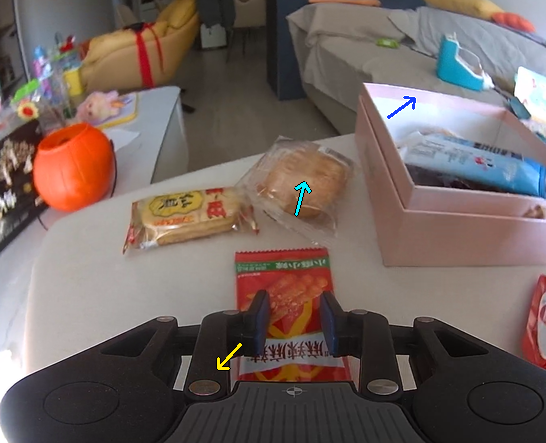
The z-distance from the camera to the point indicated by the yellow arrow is 2.7 inches.
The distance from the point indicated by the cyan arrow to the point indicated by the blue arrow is 7.6 inches.
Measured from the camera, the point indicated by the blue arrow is 11.4 inches away.
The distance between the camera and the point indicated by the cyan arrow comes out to 8.1 inches.
